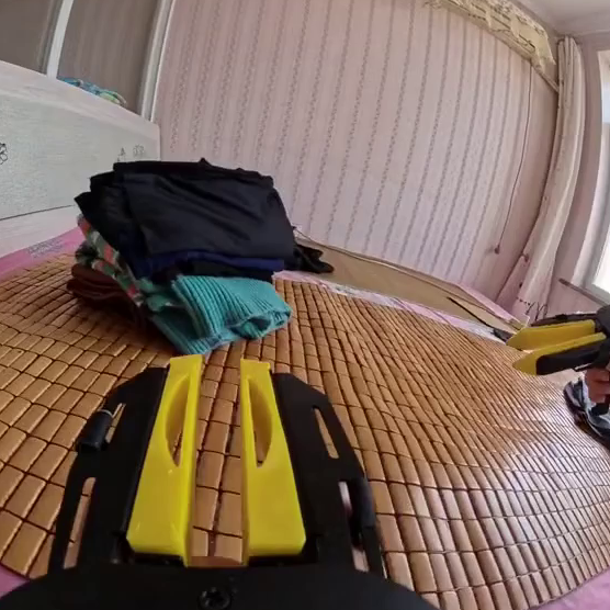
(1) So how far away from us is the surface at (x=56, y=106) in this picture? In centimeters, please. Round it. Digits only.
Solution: 67
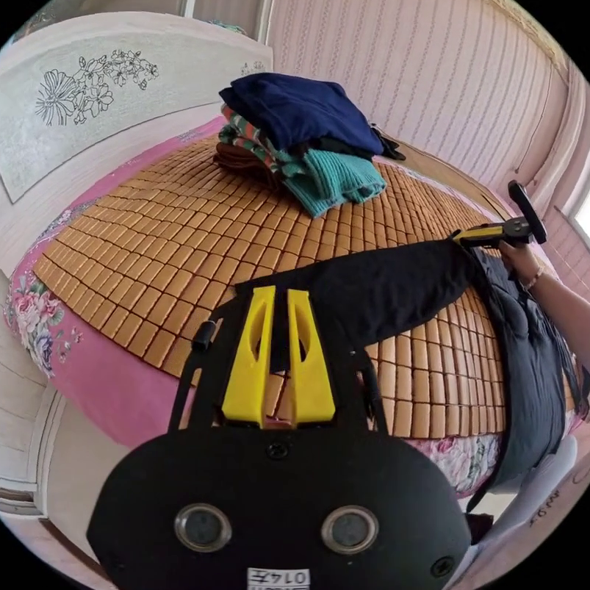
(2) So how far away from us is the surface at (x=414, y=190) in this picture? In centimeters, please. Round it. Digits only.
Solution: 61
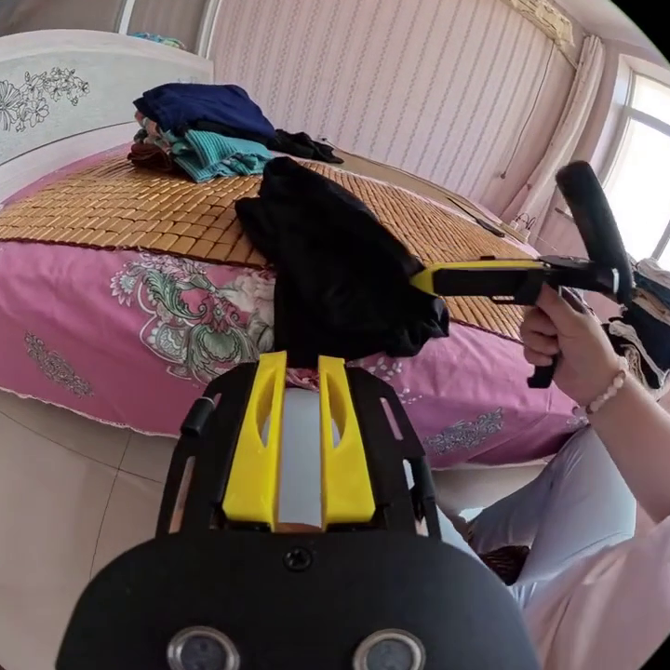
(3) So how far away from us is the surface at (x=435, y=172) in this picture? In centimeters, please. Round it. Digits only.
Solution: 197
